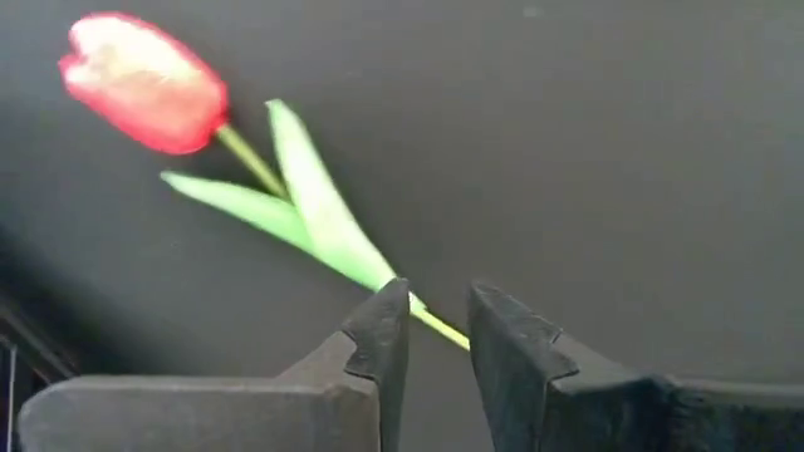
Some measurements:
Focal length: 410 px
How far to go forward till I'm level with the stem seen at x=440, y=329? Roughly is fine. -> Counting only the direction the gripper points, the stem seen at x=440, y=329 is ahead of the jaw tips by 0.08 m.
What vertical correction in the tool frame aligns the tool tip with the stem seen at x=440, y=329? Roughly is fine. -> Looking through the wrist camera, the vertical separation between the gripper's forward line and the stem seen at x=440, y=329 is 0.06 m down.
